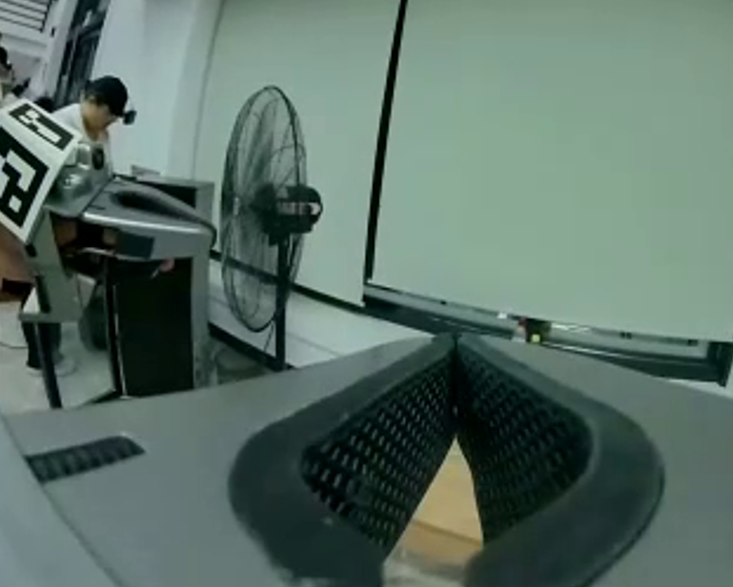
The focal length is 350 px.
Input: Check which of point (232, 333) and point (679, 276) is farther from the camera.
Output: Point (232, 333).
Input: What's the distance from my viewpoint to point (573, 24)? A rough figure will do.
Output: 1032 millimetres.
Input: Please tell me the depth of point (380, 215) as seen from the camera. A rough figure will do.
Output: 1788 millimetres.
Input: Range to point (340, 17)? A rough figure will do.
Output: 1650 millimetres.
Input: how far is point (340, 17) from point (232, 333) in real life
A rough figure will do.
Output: 2042 millimetres.
